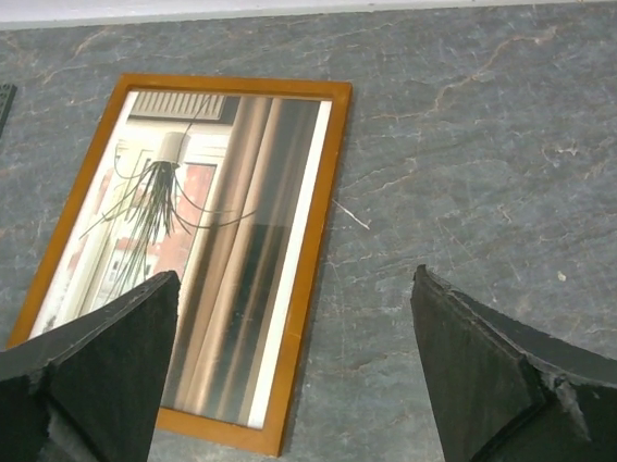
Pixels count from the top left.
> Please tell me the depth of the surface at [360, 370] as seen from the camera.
47.3cm
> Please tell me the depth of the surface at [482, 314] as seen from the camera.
10.4cm
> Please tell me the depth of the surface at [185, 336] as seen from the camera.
50.9cm
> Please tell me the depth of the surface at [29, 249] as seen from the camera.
59.4cm
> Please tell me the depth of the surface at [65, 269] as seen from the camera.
56.8cm
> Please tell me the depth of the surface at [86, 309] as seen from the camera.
54.1cm
